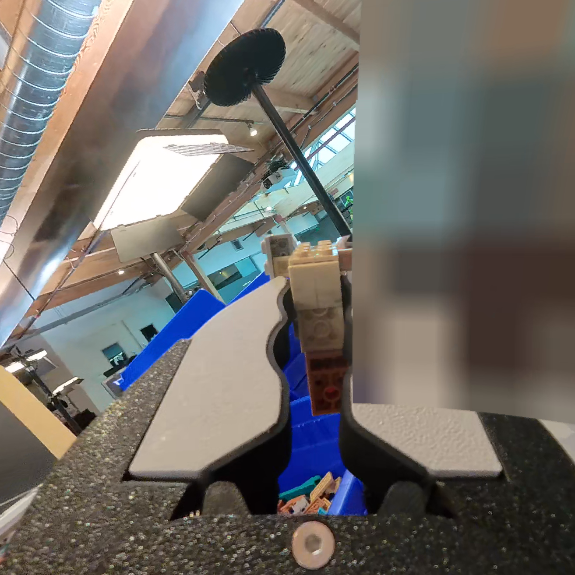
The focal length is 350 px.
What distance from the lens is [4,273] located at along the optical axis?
4356 millimetres

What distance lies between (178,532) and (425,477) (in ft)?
0.134

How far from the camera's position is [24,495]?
457 mm

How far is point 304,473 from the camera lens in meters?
0.395

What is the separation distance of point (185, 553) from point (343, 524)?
2.2 centimetres

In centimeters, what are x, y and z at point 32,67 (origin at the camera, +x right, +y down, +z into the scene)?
(-130.6, -113.7, 203.6)

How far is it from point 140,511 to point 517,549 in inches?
2.31

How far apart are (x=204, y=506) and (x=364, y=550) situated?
0.086ft

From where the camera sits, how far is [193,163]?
75.0 centimetres

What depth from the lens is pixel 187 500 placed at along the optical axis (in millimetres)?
61

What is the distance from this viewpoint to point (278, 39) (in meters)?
1.534

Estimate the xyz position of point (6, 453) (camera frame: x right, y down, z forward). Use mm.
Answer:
(-359, 218, 484)

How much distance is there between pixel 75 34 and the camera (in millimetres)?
1934

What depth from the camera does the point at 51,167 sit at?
3.155 meters

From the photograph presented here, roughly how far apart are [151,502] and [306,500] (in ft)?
1.158

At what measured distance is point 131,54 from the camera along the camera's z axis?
239.0 cm

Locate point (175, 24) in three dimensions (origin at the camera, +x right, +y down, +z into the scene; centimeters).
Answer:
(-61.2, -149.0, 216.6)
